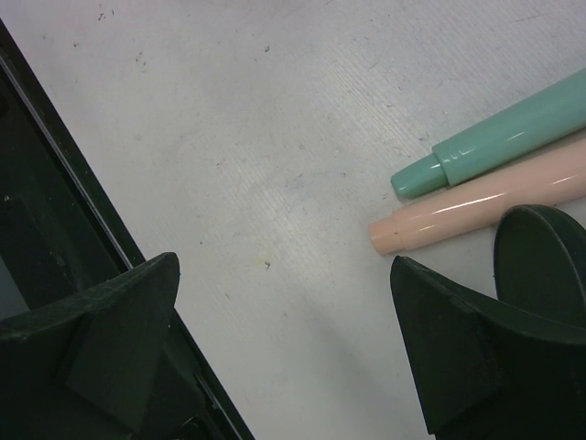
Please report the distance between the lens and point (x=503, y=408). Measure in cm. 7.3 cm.
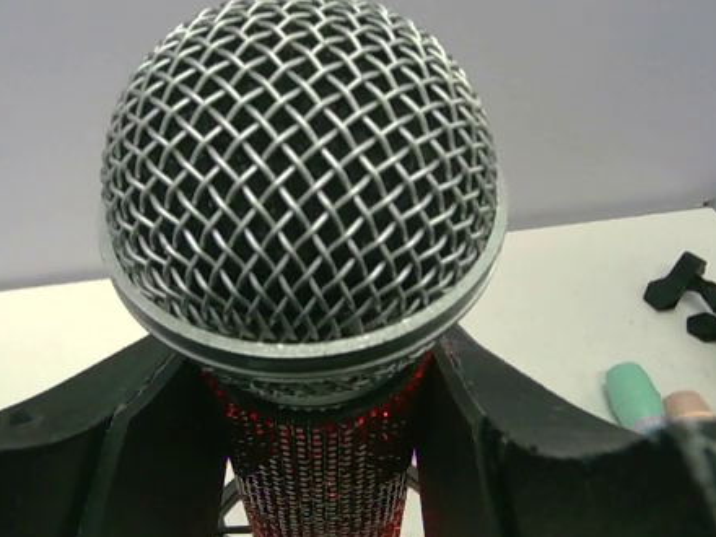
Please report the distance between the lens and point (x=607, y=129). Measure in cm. 77.1 cm.
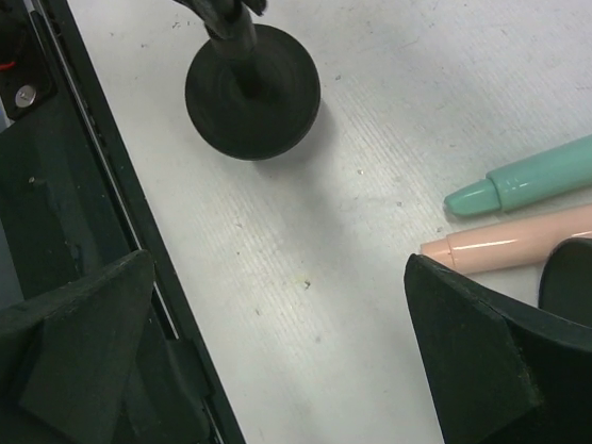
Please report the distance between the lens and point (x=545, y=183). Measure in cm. 29.5 cm.
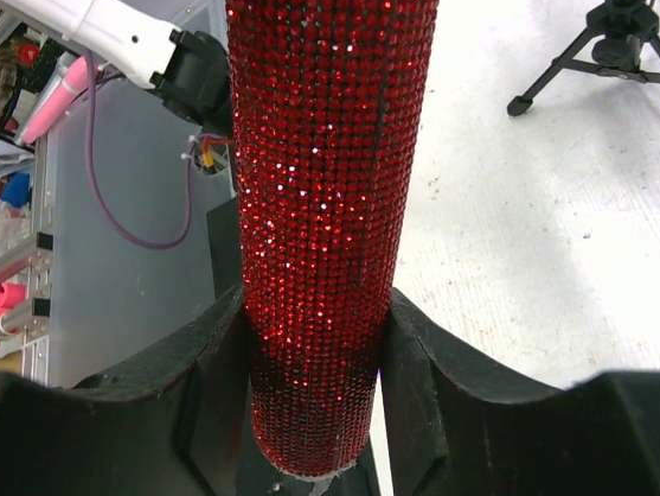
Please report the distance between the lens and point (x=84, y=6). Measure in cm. 40.9 cm.
